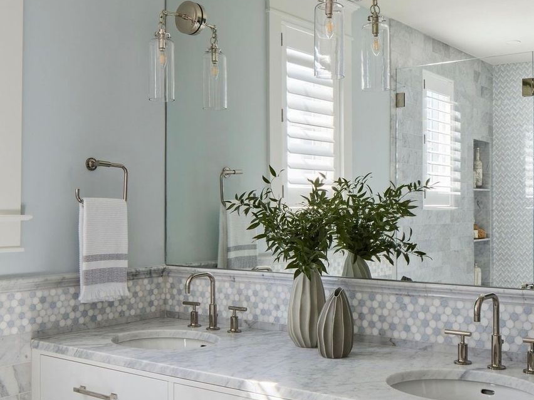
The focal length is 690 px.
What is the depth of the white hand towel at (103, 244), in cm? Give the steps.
Edges: (104, 197), (103, 301)
Actual size ≈ 38.2 cm
Size in pixels = √((104 - 103)² + (301 - 197)²) = 104 px
Distance from the camera = focal length · actual size / size in pixels = 690 · 38.2 / 104 = 253.4 cm
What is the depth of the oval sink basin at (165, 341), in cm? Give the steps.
Edges: (112, 337), (216, 342)
Actual size ≈ 38.8 cm
Size in pixels = √((216 - 112)² + (342 - 337)²) = 104 px
Distance from the camera = focal length · actual size / size in pixels = 690 · 38.8 / 104 = 257.4 cm
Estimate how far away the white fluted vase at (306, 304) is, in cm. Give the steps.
Edges: (313, 270), (298, 347)
Actual size ≈ 25.0 cm
Size in pixels = √((313 - 298)² + (347 - 270)²) = 78 px
Distance from the camera = focal length · actual size / size in pixels = 690 · 25.0 / 78 = 221.2 cm
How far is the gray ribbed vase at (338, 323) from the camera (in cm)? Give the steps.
Edges: (336, 288), (336, 359)
Actual size ≈ 21.3 cm
Size in pixels = 359 - 288 = 71 px
Distance from the camera = focal length · actual size / size in pixels = 690 · 21.3 / 71 = 207.0 cm
